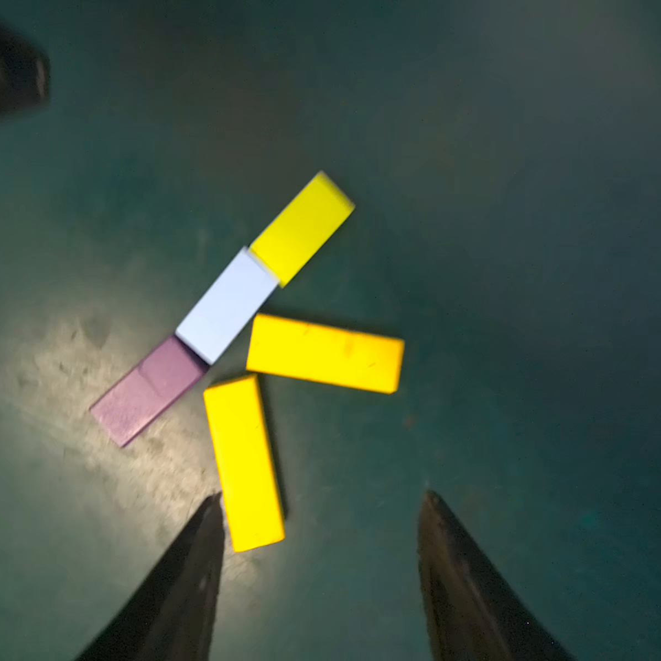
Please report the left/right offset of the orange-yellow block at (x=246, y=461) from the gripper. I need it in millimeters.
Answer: left by 39
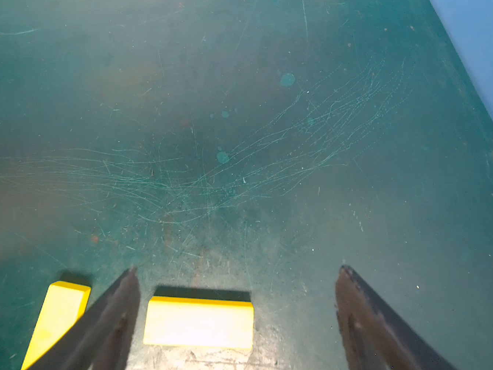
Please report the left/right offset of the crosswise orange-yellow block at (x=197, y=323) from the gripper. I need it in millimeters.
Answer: left by 30
